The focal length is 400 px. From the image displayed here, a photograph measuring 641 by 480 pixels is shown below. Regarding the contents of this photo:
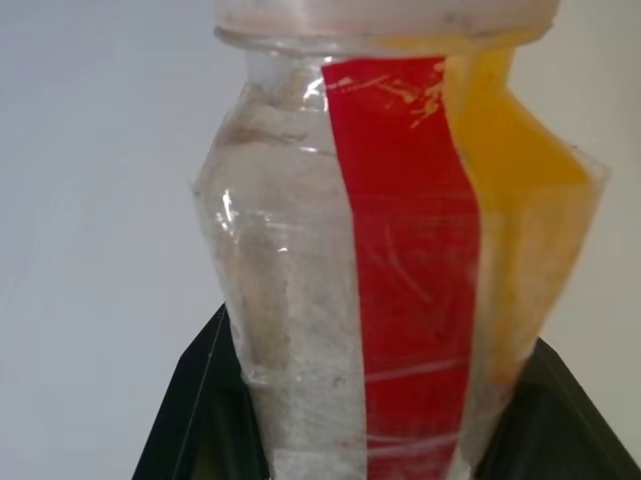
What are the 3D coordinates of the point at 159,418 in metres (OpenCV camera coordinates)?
(-0.024, 0.027, 0.059)

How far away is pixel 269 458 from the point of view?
0.071m

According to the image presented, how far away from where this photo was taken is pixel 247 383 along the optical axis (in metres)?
0.065

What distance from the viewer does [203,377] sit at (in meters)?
0.064

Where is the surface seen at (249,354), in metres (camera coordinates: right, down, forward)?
(-0.011, 0.018, 0.065)

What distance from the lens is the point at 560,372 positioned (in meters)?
0.071

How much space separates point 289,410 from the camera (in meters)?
0.066

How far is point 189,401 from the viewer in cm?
6.1

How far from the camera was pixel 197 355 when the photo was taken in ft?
0.229

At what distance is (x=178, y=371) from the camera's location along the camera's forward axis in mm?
68

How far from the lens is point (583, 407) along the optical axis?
0.217ft
